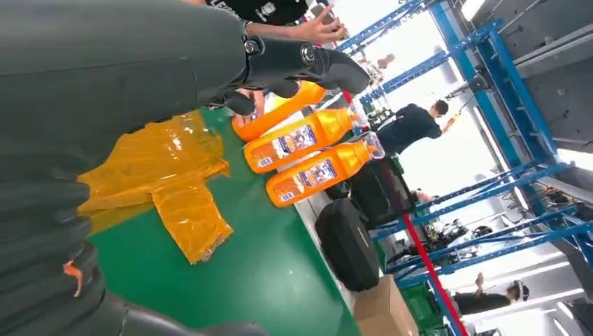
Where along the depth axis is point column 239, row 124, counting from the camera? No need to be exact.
76 cm.
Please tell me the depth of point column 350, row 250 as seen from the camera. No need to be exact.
91 cm.
